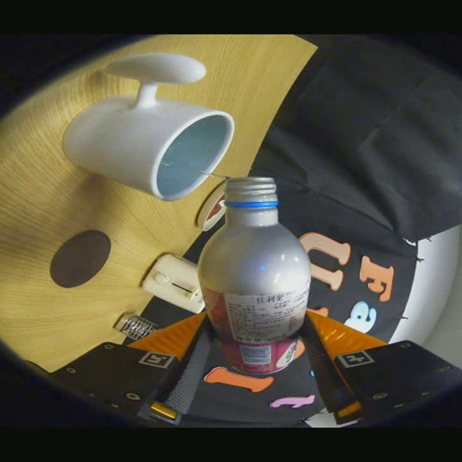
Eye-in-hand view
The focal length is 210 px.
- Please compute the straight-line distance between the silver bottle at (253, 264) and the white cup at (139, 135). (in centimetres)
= 9.0
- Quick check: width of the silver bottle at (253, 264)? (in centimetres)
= 5.9
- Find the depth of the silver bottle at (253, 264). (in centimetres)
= 9.6
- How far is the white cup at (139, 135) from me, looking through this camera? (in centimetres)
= 7.7
